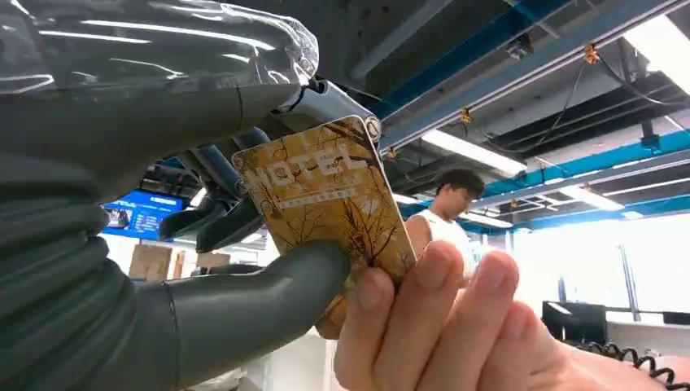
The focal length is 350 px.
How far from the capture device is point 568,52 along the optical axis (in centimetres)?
209.8

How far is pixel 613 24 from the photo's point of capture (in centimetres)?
191.9

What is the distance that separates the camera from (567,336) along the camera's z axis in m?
2.338

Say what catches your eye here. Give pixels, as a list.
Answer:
- brown patterned hotel card [325,204]

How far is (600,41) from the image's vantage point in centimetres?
197.5
